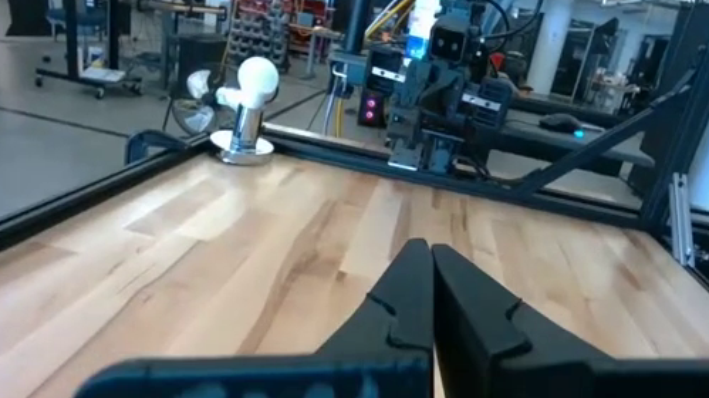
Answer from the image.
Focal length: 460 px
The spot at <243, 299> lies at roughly 12.9 inches from the camera.
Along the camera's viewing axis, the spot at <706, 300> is 16.0 inches out.
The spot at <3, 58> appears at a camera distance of 132.2 inches.
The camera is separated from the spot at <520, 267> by 16.2 inches.
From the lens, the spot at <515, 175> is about 24.1 inches away.
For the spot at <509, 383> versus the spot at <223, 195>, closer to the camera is the spot at <509, 383>.
